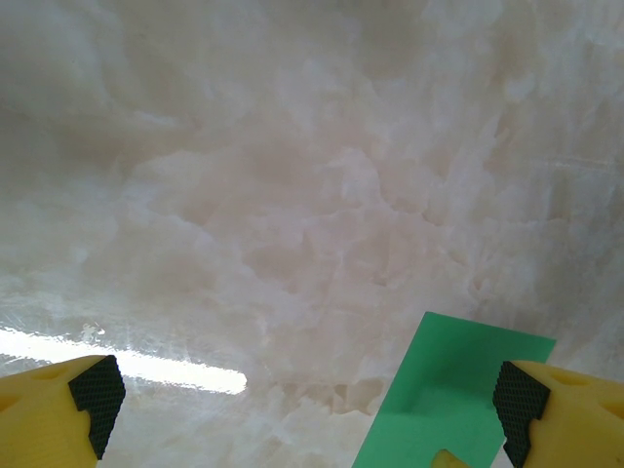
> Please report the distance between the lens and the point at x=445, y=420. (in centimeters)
Around 29.2 cm.
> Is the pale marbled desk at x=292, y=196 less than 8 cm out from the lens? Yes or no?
No
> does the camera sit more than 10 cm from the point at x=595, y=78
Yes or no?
Yes
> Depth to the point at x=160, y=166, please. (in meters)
It's roughly 0.141 m from the lens.
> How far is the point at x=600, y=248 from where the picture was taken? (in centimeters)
I'd estimate 32.7 cm.
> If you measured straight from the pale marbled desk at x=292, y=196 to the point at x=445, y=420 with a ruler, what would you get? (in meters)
Approximately 0.230 m.
